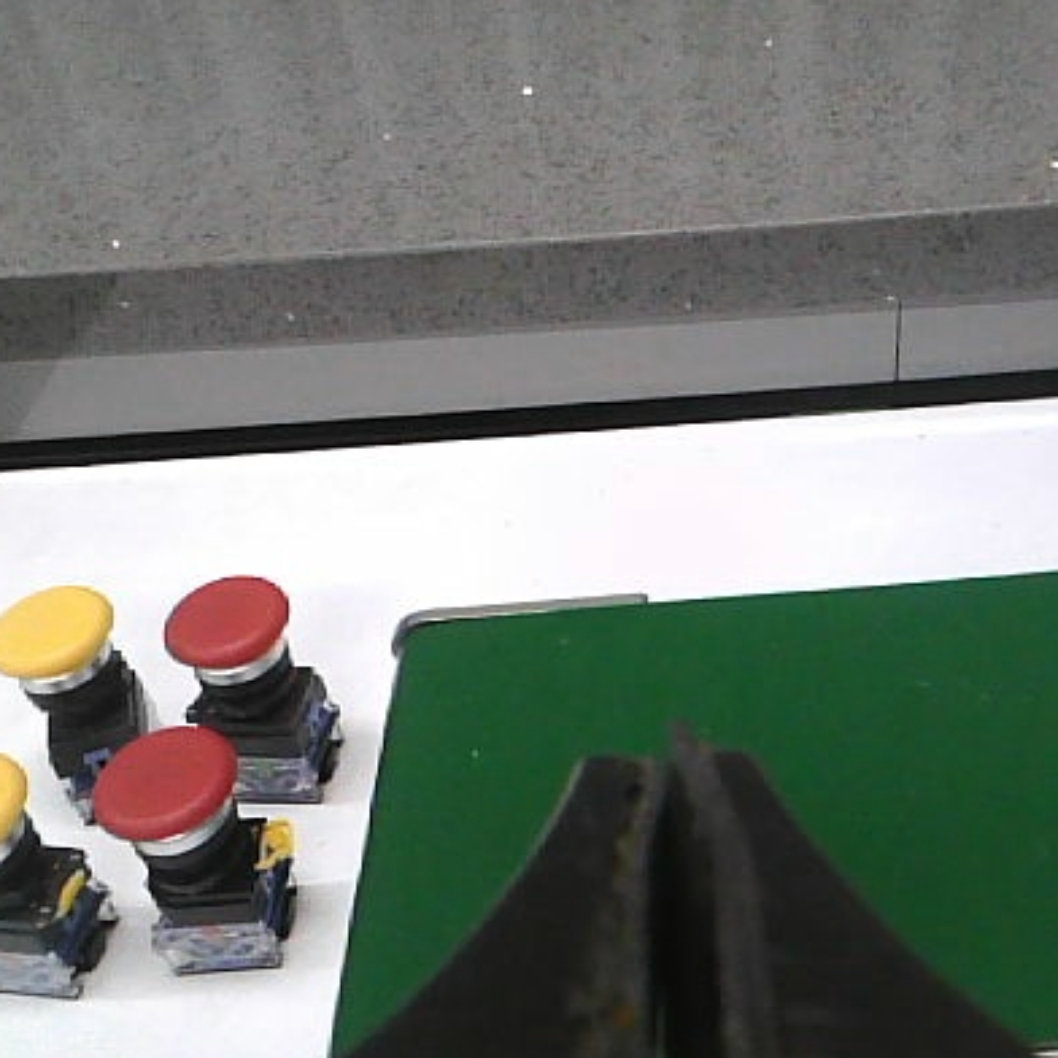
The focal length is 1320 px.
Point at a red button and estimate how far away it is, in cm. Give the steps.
Pixel: (228, 622)
Edge pixels: (165, 623), (284, 623)
Span in the image = 284 - 165 = 119 px
Physical span: about 3.7 cm
Distance = focal length * physical span / span in the image = 1320 * 3.7 / 119 = 41.0 cm
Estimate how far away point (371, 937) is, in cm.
32.5
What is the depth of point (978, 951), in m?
0.31
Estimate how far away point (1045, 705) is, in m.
0.36
